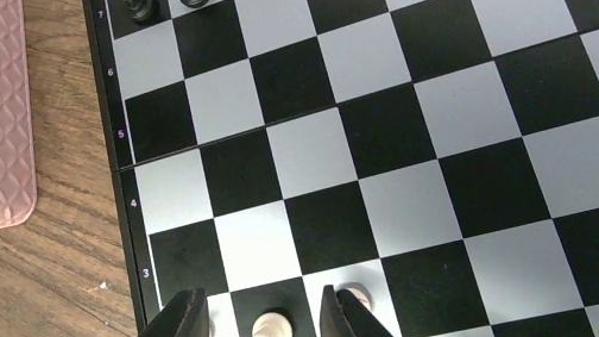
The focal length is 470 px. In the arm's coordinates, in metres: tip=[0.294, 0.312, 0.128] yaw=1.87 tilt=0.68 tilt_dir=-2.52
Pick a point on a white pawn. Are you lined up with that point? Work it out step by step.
White pawn: at (269, 332)
Spot straight below the gripper: (321, 283)
Error right in the picture ≈ -0.020 m
Error up in the picture ≈ -0.019 m
Picture right, in the arm's axes = (cos(yaw), sin(yaw)) = (cos(1.87), sin(1.87)) = (-0.295, 0.956)
Picture up, in the arm's axes = (-sin(yaw), cos(yaw)) = (-0.956, -0.295)
Move = error right × picture right + error up × picture up = -0.020 × (-0.295, 0.956) + (-0.019) × (-0.956, -0.295) = (0.024, -0.014) m
New position = tip + move = (0.294, 0.312) + (0.024, -0.014) = (0.318, 0.298) m
Distance to move = √(0.024² + (-0.014)²) = 0.028 m
Lined up (within 0.02 m)? 0.028 ≥ 0.02, so no
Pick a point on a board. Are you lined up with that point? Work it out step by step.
Board: at (413, 138)
Spot straight below the gripper: (321, 283)
Error right in the picture ≈ 0.037 m
Error up in the picture ≈ 0.057 m
Picture right, in the arm's axes = (cos(yaw), sin(yaw)) = (cos(1.87), sin(1.87)) = (-0.295, 0.956)
Picture up, in the arm's axes = (-sin(yaw), cos(yaw)) = (-0.956, -0.295)
Move = error right × picture right + error up × picture up = 0.037 × (-0.295, 0.956) + 0.057 × (-0.956, -0.295) = (-0.065, 0.019) m
New position = tip + move = (0.294, 0.312) + (-0.065, 0.019) = (0.229, 0.331) m
Distance to move = √((-0.065)² + 0.019²) = 0.068 m
Lined up (within 0.02 m)? 0.068 ≥ 0.02, so no
